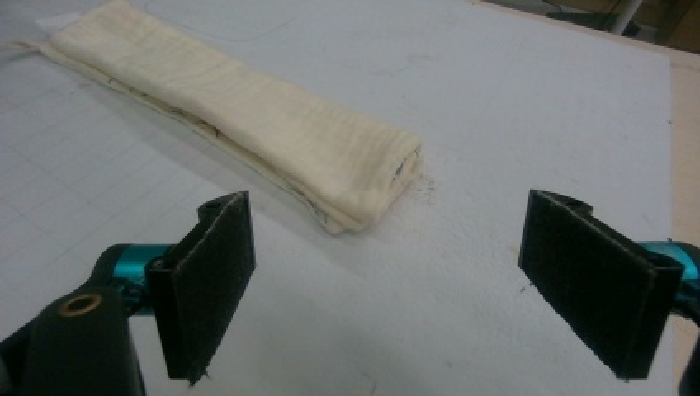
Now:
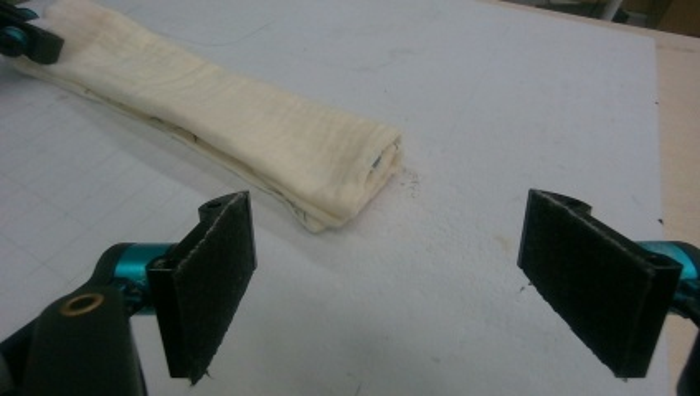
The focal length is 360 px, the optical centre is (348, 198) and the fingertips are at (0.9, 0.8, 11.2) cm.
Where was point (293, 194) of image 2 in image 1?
[316, 196]
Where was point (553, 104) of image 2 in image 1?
[568, 118]
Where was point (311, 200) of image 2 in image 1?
[334, 203]
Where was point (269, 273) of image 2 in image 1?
[288, 271]
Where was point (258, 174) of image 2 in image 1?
[281, 173]
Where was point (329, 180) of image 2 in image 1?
[352, 185]
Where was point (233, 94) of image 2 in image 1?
[257, 92]
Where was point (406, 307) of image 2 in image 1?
[421, 312]
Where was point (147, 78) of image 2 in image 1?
[173, 70]
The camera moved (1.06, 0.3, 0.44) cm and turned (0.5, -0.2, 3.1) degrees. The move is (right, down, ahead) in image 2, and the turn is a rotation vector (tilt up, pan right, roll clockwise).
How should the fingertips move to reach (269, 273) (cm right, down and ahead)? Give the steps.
Same point in image 1: (288, 271)
Lens distortion: small
Corrected for the turn = (288, 271) rotated by (-0.5, 0.2, -3.1) degrees = (293, 277)
Disparity in x = 293 - 269 = 24 px
Pixels from centre = 293 - 348 = -55 px
Depth = (focal length * move right - pixels from centre * move ahead) / disparity = (360 * 1.06 - (-55) * 0.44) / 24 = (381.6 - (-24.2)) / 24 = 405.8 / 24 = 16.9 cm
Right of the camera = (x - centre x) * depth / focal length = (269 - 348) * 16.9 / 360 = -3.7 cm
Down from the camera = (y - centre y) * depth / focal length = (273 - 198) * 16.9 / 360 = 3.5 cm
Offset = (right, down, depth) - fingertips = (-3.7, 3.5, 16.9) - (0.9, 0.8, 11.2) = (-4.6, 2.7, 5.7) cm
If I closed now, would that point be between the fingertips? no
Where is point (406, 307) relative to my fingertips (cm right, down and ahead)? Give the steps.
Same point in image 1: (421, 312)
Lens distortion: small
Corrected for the turn = (421, 312) rotated by (-0.5, 0.2, -3.1) degrees = (429, 311)
Disparity in x = 429 - 406 = 23 px
Pixels from centre = 429 - 348 = 81 px
Depth = (focal length * move right - pixels from centre * move ahead) / disparity = (360 * 1.06 - 81 * 0.44) / 23 = (381.6 - 35.64) / 23 = 345.96 / 23 = 15.0 cm
Right of the camera = (x - centre x) * depth / focal length = (406 - 348) * 15.0 / 360 = 2.4 cm
Down from the camera = (y - centre y) * depth / focal length = (307 - 198) * 15.0 / 360 = 4.5 cm
Offset = (right, down, depth) - fingertips = (2.4, 4.5, 15.0) - (0.9, 0.8, 11.2) = (1.5, 3.7, 3.8) cm
If I closed now, would that point be between the fingertips? no
